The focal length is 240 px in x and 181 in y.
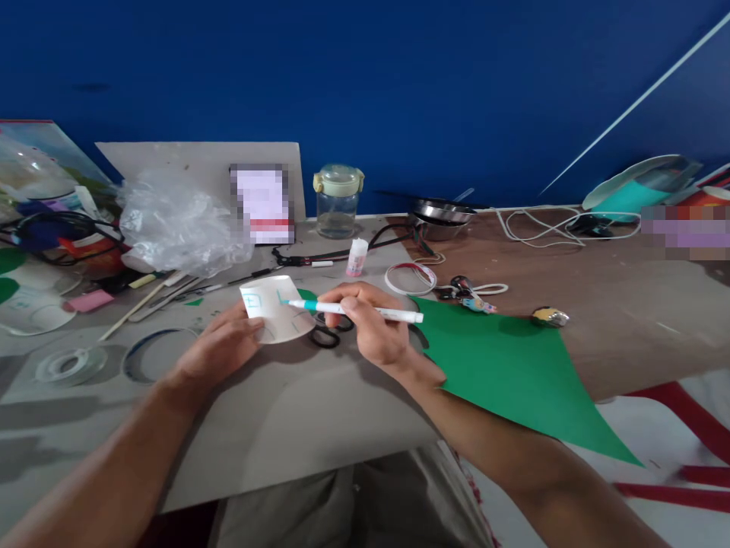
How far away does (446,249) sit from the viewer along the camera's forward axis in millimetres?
492

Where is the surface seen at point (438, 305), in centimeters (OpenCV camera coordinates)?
(11.3, 6.5, 38.7)

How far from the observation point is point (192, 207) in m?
0.327

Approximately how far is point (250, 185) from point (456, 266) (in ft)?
1.306

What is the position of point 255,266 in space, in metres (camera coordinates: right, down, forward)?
(-0.185, -0.016, 0.395)

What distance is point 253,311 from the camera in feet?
0.757

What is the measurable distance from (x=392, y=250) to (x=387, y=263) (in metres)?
0.049

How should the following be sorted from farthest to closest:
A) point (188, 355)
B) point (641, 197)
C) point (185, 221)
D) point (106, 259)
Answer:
point (641, 197), point (106, 259), point (185, 221), point (188, 355)

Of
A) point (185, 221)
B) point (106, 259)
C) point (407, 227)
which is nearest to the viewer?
point (185, 221)

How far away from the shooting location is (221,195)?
352 millimetres

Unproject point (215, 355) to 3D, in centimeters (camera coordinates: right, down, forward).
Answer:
(-13.7, 9.9, 21.2)

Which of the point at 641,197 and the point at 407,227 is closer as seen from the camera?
the point at 407,227

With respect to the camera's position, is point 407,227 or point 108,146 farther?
point 407,227

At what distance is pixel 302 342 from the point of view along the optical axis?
0.316 meters

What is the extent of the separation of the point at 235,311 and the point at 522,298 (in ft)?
1.441

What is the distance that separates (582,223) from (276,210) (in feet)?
2.279

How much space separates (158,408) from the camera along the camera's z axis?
0.203 metres

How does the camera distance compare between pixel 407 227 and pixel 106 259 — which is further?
pixel 407 227

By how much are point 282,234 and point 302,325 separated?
0.246 metres

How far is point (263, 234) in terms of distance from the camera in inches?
15.35

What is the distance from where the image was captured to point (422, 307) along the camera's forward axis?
383 mm

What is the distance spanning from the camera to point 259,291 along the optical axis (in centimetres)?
22.3

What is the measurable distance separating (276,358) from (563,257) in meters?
0.598
